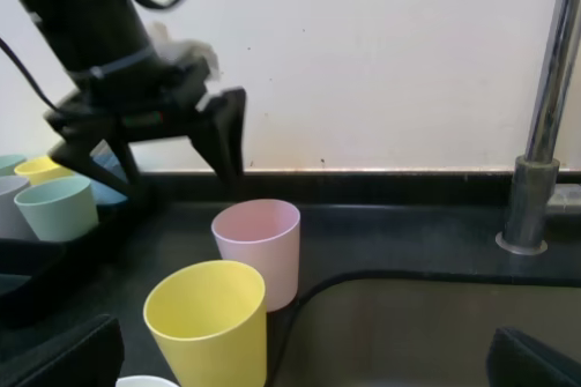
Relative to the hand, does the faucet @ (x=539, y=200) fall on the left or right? right
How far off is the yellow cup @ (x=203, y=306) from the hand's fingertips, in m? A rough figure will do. 0.19
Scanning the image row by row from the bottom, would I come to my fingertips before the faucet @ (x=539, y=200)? yes
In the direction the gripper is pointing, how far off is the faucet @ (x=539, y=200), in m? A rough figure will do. 0.25
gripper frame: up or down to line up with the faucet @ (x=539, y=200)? down
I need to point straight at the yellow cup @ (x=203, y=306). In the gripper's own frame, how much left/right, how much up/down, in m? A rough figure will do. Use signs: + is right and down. -0.08, 0.11
